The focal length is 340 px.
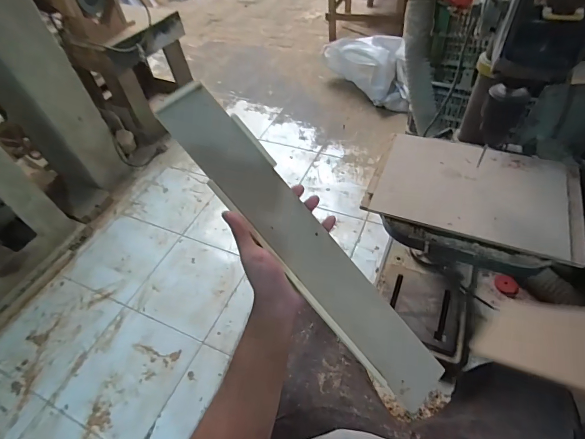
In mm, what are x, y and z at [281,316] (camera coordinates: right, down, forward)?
(-12, 105, 367)

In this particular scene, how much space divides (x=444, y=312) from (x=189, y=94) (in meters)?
0.842

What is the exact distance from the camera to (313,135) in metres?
1.574

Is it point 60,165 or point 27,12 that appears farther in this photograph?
point 60,165

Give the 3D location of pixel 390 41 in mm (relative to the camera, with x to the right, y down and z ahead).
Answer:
(458, -836, 1584)

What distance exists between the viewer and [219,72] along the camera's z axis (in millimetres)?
2060

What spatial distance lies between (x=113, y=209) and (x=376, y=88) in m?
1.276

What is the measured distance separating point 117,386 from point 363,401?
74.4 cm

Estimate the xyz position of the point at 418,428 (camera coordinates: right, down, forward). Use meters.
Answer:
(0.172, 0.285, 0.461)

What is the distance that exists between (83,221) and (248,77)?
1.232 m

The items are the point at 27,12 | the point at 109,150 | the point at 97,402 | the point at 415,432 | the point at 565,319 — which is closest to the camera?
the point at 565,319

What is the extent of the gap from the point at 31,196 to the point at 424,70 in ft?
4.325

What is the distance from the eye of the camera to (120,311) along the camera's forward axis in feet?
3.483

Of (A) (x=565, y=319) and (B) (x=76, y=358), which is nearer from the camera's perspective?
(A) (x=565, y=319)

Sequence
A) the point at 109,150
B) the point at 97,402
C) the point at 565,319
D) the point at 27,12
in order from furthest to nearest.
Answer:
the point at 109,150
the point at 27,12
the point at 97,402
the point at 565,319

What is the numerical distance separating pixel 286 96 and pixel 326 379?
64.17 inches

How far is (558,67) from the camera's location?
327mm

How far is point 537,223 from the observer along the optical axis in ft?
1.652

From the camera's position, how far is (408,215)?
0.534 m

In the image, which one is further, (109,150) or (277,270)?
(109,150)

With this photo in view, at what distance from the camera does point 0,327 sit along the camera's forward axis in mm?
1047

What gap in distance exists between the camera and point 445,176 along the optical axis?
58.0 centimetres

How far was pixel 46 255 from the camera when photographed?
3.831 feet
